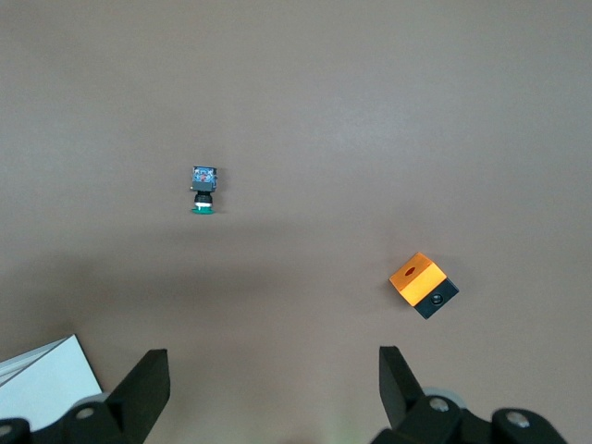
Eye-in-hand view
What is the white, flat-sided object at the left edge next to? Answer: It is next to your left gripper finger.
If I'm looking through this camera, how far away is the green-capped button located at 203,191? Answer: 596 mm
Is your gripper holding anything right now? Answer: No, your gripper's black fingers are open with nothing between them.
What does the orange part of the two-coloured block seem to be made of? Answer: Probably plastic
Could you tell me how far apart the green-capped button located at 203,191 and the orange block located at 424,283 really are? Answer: 385 mm
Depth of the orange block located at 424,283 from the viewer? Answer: 560 mm
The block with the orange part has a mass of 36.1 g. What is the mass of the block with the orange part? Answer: 36.1 g
